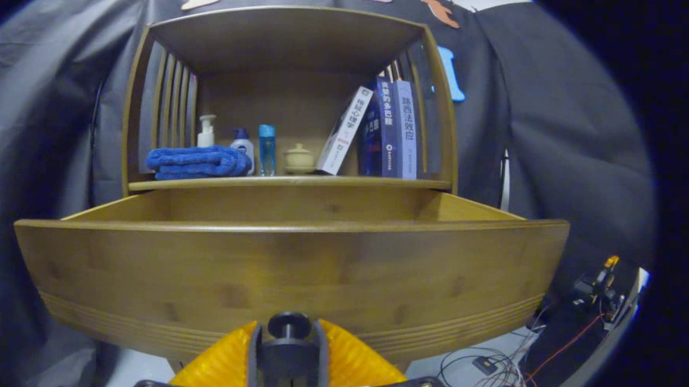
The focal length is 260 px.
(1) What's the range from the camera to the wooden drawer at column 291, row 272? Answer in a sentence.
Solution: The wooden drawer at column 291, row 272 lies at roughly 13.0 cm from the camera.
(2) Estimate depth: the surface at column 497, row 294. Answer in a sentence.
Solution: The estimated depth of the surface at column 497, row 294 from the camera is 16.8 cm.
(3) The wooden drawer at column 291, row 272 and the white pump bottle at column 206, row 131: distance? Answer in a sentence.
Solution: The wooden drawer at column 291, row 272 and the white pump bottle at column 206, row 131 sit about 58.7 cm from each other.
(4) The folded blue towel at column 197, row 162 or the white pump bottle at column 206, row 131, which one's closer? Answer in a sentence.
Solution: Of the two, the white pump bottle at column 206, row 131 and the folded blue towel at column 197, row 162, the one nearest the camera is the folded blue towel.
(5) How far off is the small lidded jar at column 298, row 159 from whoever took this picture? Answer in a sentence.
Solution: The camera sees the small lidded jar at column 298, row 159 at a depth of 58.7 cm.
